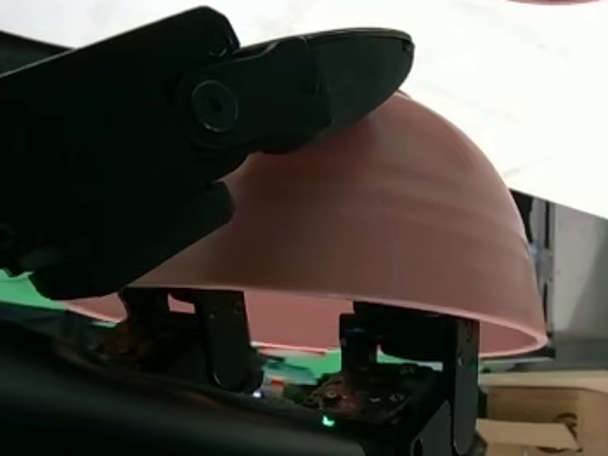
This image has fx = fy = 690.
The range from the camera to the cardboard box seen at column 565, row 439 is 1.994 metres.
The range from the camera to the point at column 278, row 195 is 0.119 metres.
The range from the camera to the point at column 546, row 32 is 0.405 metres.
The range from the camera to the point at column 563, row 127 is 0.526 metres.
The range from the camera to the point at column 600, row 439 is 2.051 metres.
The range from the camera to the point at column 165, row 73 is 0.090 metres.
